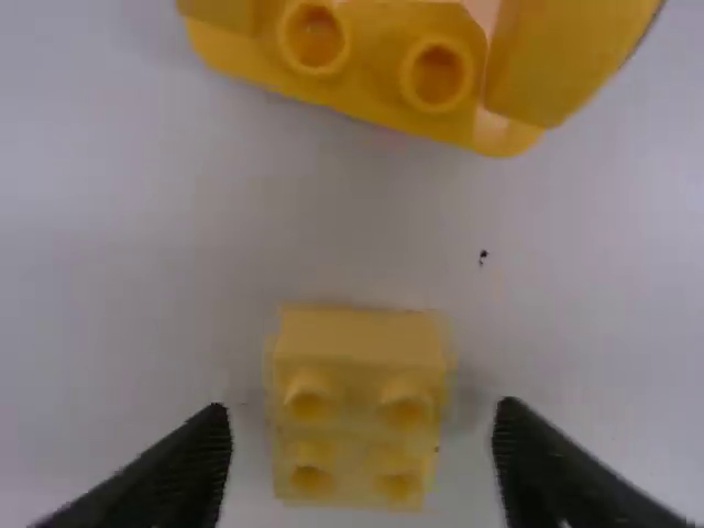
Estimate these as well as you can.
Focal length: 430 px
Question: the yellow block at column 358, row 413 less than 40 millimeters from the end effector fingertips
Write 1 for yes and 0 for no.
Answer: 1

